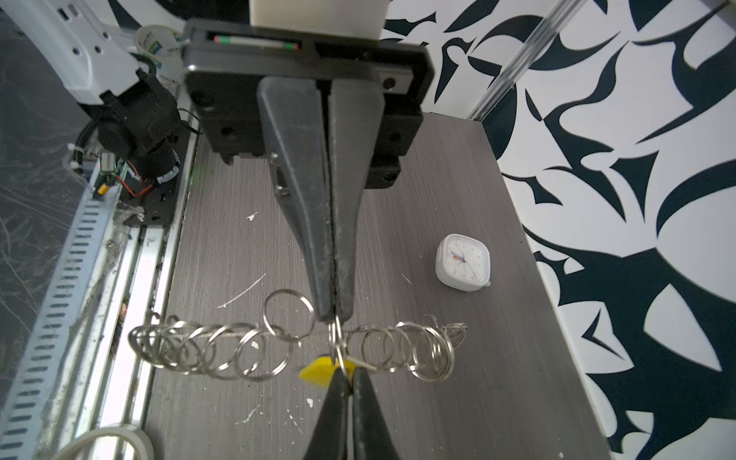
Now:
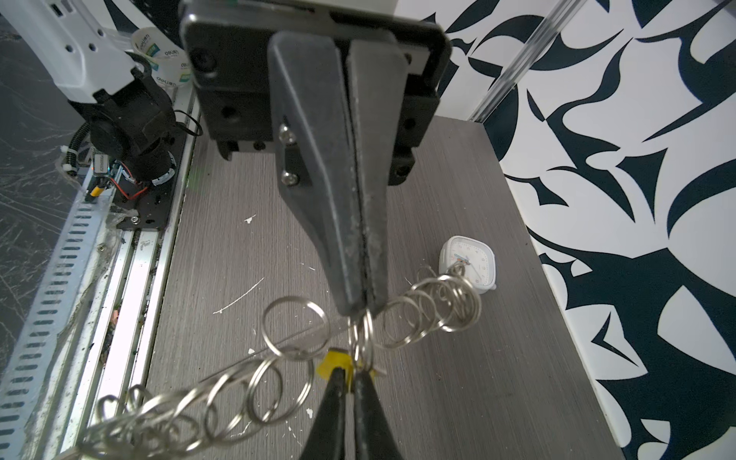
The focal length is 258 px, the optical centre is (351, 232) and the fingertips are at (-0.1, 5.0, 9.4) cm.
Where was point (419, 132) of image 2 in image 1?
[406, 143]
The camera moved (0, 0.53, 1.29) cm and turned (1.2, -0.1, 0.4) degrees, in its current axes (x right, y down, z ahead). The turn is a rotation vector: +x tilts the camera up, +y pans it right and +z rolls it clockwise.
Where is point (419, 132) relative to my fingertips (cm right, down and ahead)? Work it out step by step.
In image 1: (406, 143)
Lens distortion: small
Corrected for the turn = (406, 143) rotated by (-1.2, 0.1, -0.4) degrees = (405, 149)
Parallax in y = 149 - 132 = 17 px
Pixels from centre = 149 - 232 = -83 px
Depth = (focal length * move down - pixels from centre * move ahead) / parallax = (258 * 0.53 - (-83) * 1.29) / 17 = (136.74 - (-107.07)) / 17 = 243.81 / 17 = 14.3 cm
Right of the camera ≈ 3.8 cm
Down from the camera ≈ -5.3 cm
Offset = (right, down, depth) - fingertips = (3.8, -5.3, 14.3) - (-0.1, 5.0, 9.4) = (3.9, -10.3, 4.9) cm
Would closing now pinch that exact spot? no
